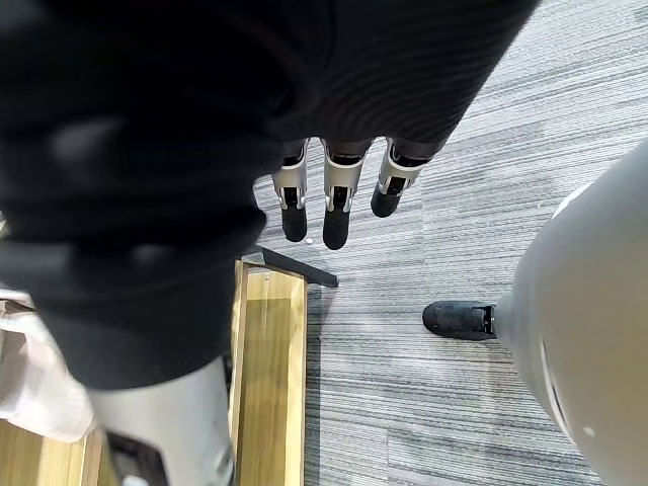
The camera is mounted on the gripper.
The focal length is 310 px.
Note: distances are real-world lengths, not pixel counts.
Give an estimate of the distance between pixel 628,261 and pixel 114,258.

Approximately 14.8 centimetres.

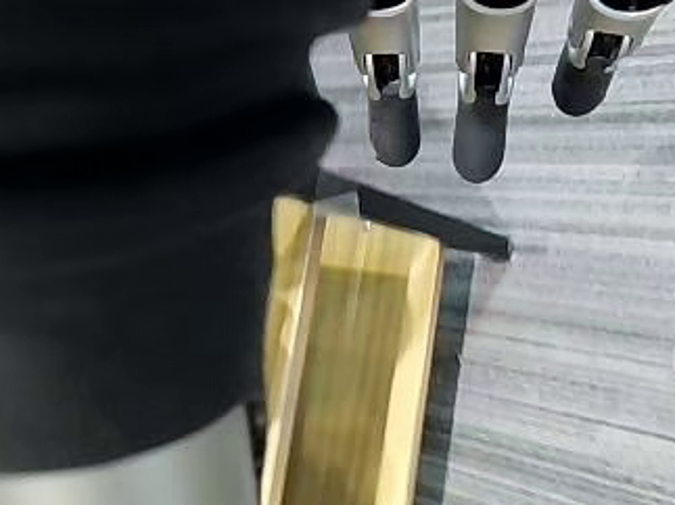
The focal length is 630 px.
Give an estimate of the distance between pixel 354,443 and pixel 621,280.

Approximately 28.9 centimetres.

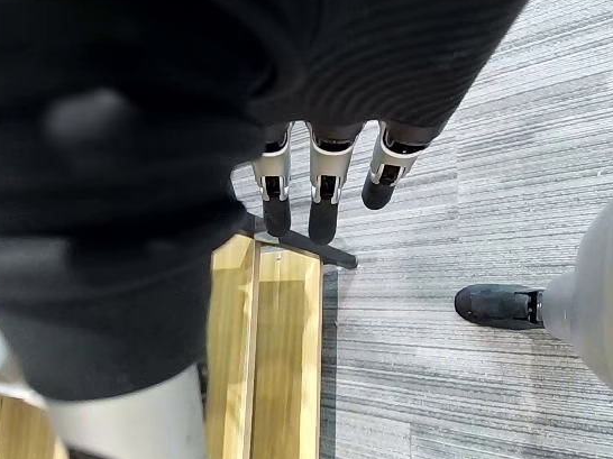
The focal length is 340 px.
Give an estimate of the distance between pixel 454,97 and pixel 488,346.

Approximately 54.1 centimetres.

